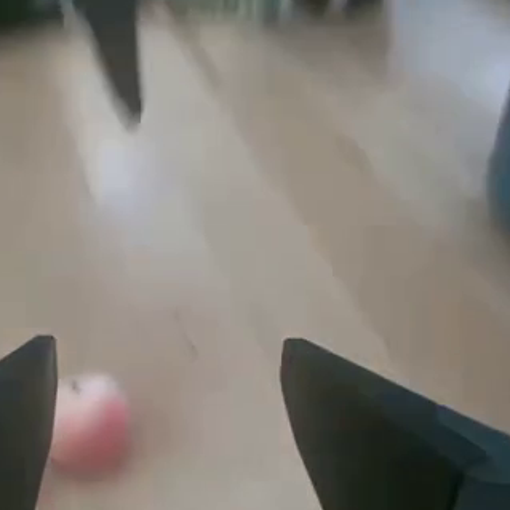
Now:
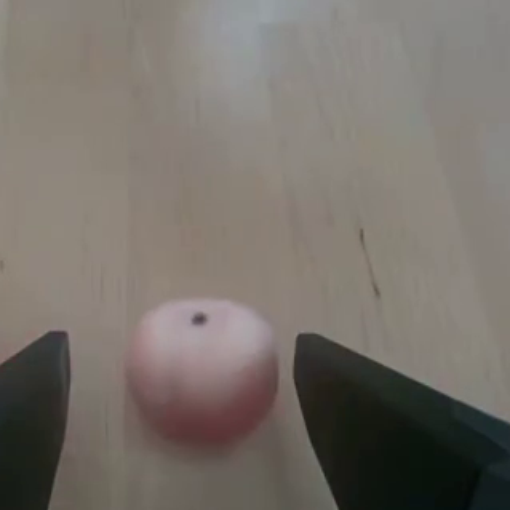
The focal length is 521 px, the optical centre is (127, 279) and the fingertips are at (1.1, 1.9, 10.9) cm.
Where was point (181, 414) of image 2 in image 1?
[73, 459]
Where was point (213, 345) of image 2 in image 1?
[85, 402]
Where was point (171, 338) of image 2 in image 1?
[62, 403]
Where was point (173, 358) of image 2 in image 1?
[64, 417]
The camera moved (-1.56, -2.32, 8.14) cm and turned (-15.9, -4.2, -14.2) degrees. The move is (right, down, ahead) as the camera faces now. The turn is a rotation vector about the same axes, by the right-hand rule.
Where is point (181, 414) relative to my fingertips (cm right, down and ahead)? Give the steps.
Same point in image 1: (73, 459)
Lens distortion: small
Without the rotation = (73, 459) rotated by (15.9, 4.2, 14.2) degrees = (90, 296)
Disparity in y = 296 - 414 = -118 px
Pixels from centre = 296 - 279 = 17 px
Depth = (focal length · move down - pixels from centre · move ahead) / disparity = (521 · (-2.32) - 17 · 8.14) / (-118) = (-1208.72 - 138.38) / (-118) = -1347.1 / (-118) = 11.4 cm
Right of the camera = (x - centre x) · depth / focal length = (181 - 127) · 11.4 / 521 = 1.2 cm
Down from the camera = (y - centre y) · depth / focal length = (414 - 279) · 11.4 / 521 = 3.0 cm
Offset = (right, down, depth) - fingertips = (1.2, 3.0, 11.4) - (1.1, 1.9, 10.9) = (0.1, 1.1, 0.5) cm
Between the fingers? maybe
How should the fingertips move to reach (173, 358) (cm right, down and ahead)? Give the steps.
Same point in image 1: (64, 417)
Lens distortion: small
Without the rotation = (64, 417) rotated by (15.9, 4.2, 14.2) degrees = (90, 256)
Disparity in y = 256 - 358 = -102 px
Pixels from centre = 256 - 279 = -23 px
Depth = (focal length · move down - pixels from centre · move ahead) / disparity = (521 · (-2.32) - (-23) · 8.14) / (-102) = (-1208.72 - (-187.22)) / (-102) = -1021.5 / (-102) = 10.0 cm
Right of the camera = (x - centre x) · depth / focal length = (173 - 127) · 10.0 / 521 = 0.9 cm
Down from the camera = (y - centre y) · depth / focal length = (358 - 279) · 10.0 / 521 = 1.5 cm
Offset = (right, down, depth) - fingertips = (0.9, 1.5, 10.0) - (1.1, 1.9, 10.9) = (-0.2, -0.4, -0.9) cm
Between the fingers? yes
